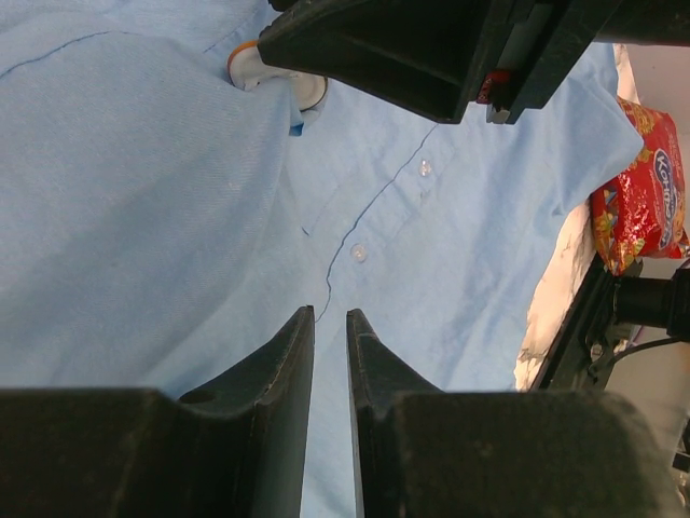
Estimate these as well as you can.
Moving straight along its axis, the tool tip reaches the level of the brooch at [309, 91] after 0.09 meters.
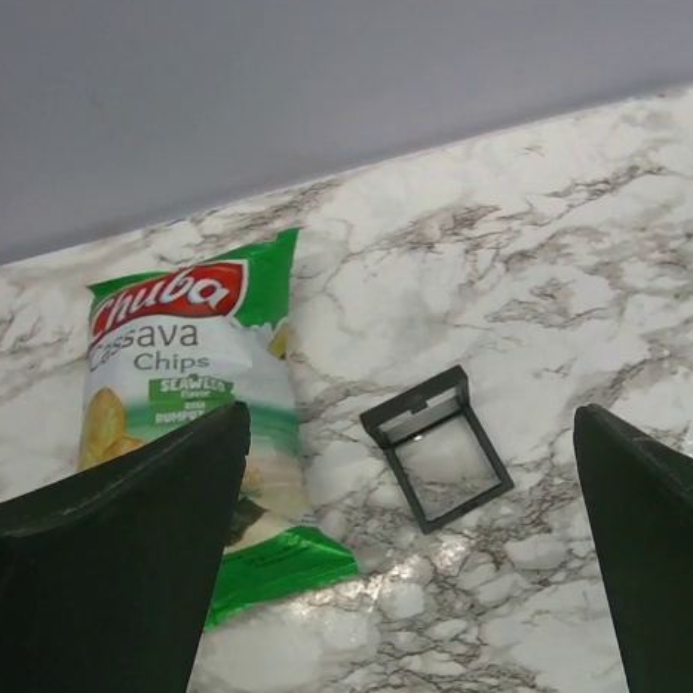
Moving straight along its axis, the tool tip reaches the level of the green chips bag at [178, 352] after 0.14 meters.
